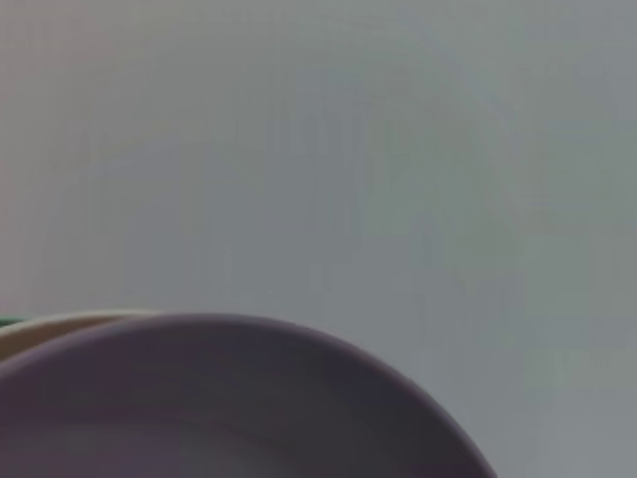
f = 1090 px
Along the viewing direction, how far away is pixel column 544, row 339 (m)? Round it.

0.48 m

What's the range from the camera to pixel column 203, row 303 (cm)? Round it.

44 cm

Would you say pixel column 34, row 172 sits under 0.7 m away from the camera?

Yes

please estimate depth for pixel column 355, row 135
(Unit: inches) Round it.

18 in

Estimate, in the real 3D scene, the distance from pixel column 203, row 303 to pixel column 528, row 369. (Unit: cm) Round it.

15 cm

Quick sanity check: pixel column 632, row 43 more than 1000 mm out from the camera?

No

